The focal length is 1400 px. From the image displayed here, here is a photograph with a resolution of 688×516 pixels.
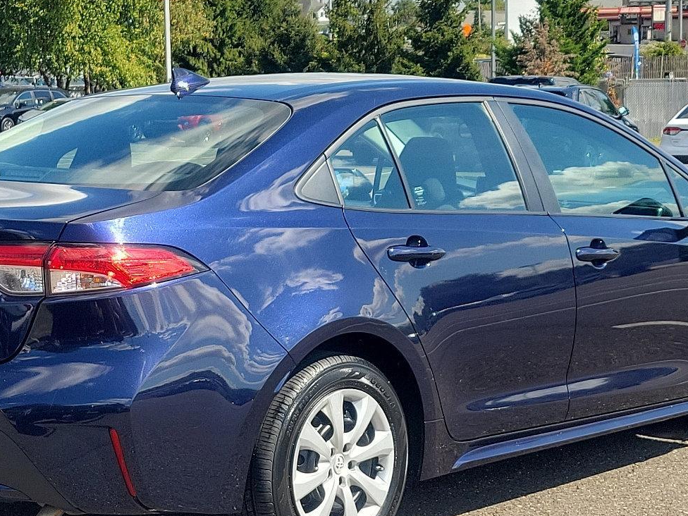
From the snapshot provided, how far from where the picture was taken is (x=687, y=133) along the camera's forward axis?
2370 cm

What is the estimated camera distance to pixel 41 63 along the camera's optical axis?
47.7 meters

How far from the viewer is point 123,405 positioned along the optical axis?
3.91 metres

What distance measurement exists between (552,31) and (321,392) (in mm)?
41547

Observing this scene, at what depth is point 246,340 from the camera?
413 centimetres

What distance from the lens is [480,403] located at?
4.89 meters

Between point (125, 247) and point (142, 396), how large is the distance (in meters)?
0.43

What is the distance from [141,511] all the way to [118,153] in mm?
1257

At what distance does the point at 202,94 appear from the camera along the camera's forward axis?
16.6 feet

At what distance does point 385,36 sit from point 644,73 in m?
15.5

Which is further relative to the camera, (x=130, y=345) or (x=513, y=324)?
(x=513, y=324)

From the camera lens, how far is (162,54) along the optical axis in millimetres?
50855

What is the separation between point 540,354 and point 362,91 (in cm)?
115

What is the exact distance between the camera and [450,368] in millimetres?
4739

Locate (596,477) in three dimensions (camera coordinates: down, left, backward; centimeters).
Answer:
(89, -103, -568)

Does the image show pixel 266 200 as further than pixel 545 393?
No

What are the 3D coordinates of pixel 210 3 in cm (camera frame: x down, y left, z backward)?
(-1099, 578, -6057)

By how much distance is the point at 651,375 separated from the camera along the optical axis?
18.4ft

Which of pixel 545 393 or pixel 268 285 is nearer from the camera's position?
pixel 268 285

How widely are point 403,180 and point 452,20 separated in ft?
139

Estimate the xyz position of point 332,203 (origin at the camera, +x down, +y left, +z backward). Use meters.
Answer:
(-0.18, 0.04, -4.56)
